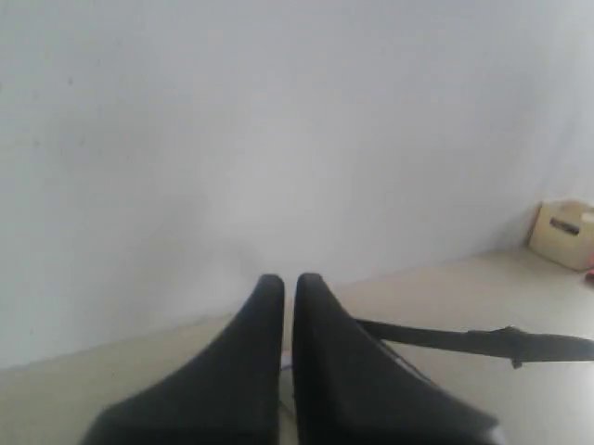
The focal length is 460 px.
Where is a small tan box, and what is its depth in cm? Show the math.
Location: (564, 234)
Opposite edges: (560, 200), (560, 265)
Size in the image = 265 - 200 = 65 px
Physical size ≈ 14.5 cm
Distance = focal length × physical size / size in the image = 460 × 14.5 / 65 = 102.6 cm
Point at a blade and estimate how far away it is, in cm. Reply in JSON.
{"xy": [445, 336], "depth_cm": 58.7}
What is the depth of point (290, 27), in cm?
55.2
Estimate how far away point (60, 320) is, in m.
0.543
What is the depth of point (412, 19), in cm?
64.4
